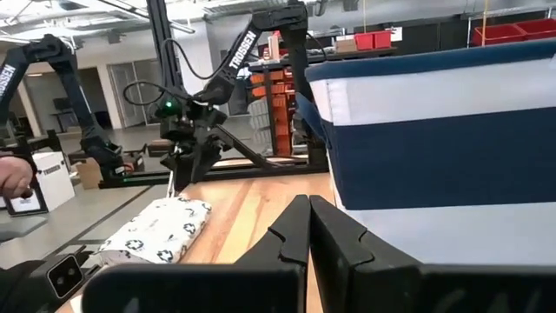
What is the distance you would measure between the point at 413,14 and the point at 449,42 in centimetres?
71.0

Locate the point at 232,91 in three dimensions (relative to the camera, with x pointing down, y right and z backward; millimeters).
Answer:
(-148, -105, -630)

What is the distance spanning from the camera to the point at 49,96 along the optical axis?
4524 millimetres

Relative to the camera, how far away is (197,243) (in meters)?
0.480

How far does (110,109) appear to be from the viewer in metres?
5.045

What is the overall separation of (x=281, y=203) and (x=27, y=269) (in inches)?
16.07

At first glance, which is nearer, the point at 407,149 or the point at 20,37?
the point at 407,149

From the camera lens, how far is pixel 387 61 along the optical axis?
0.514ft

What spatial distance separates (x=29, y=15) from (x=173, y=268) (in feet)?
19.647

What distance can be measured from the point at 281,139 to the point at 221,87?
2.195 metres

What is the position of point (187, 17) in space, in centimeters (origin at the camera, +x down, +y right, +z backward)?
(-241.7, -159.4, -482.7)

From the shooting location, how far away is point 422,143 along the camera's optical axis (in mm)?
169

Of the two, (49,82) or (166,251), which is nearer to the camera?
(166,251)

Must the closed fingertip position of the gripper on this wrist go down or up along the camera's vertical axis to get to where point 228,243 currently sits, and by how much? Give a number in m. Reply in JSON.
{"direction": "down", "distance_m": 0.125}

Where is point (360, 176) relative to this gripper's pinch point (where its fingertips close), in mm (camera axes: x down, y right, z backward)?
(-7, 41, -71)

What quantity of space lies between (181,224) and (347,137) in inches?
15.03

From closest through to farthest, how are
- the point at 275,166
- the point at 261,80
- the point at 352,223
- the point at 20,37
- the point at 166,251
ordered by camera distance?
the point at 352,223, the point at 166,251, the point at 275,166, the point at 261,80, the point at 20,37

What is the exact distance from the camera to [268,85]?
2.708 metres

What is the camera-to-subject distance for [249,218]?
54.2cm

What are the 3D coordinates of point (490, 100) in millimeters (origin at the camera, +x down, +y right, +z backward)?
(-32, 119, -156)

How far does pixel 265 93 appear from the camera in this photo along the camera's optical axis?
2.762 m

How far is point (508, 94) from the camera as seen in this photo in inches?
6.07

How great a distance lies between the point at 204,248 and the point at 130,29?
549.1cm

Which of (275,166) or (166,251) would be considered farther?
(275,166)

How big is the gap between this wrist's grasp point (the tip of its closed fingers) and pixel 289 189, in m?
0.551

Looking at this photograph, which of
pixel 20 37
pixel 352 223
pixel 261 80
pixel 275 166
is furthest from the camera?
pixel 20 37

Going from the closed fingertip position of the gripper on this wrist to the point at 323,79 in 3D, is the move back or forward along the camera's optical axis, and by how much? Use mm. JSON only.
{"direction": "forward", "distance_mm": 59}
